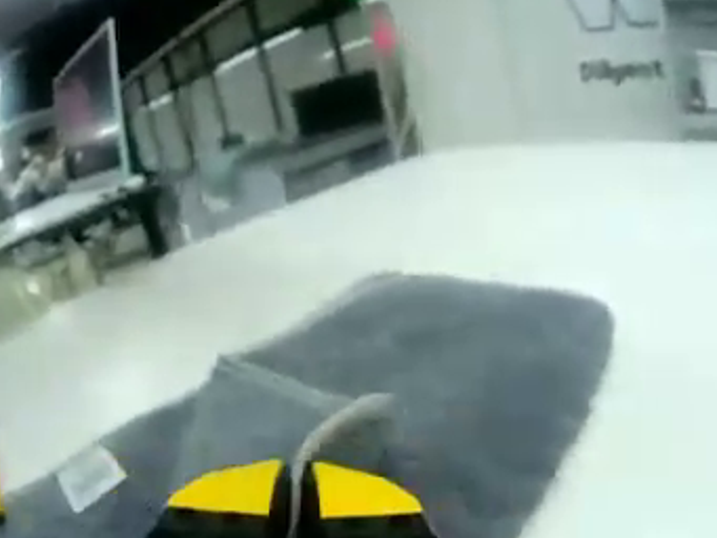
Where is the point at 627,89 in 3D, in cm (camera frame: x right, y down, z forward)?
(161.0, -99.7, 209.9)

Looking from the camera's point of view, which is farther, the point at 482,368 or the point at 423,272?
the point at 423,272

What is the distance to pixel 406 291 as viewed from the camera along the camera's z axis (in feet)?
1.202

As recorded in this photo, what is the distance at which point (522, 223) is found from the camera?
0.484 m

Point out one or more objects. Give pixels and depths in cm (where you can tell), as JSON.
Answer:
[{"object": "grey towel", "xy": [423, 381], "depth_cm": 24.4}, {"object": "label", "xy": [93, 478], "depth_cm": 19.1}, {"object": "table", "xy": [713, 368]}]

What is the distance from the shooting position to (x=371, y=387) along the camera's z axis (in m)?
0.251

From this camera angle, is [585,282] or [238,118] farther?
[238,118]

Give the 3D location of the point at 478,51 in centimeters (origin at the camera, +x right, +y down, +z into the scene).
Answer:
(78.0, -130.2, 243.7)

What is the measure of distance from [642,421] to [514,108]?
2.687m

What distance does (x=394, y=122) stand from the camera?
284.9cm

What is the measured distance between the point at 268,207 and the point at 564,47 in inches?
77.69

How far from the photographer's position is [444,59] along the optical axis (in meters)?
2.565

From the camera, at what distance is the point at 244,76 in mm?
4272

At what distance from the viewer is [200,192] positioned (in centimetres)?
253.1

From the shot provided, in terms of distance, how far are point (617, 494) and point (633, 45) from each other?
2.705 metres

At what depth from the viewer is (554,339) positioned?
0.255 metres

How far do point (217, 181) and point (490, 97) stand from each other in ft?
5.702

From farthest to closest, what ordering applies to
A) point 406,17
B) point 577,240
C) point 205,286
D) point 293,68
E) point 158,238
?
point 293,68, point 406,17, point 158,238, point 205,286, point 577,240
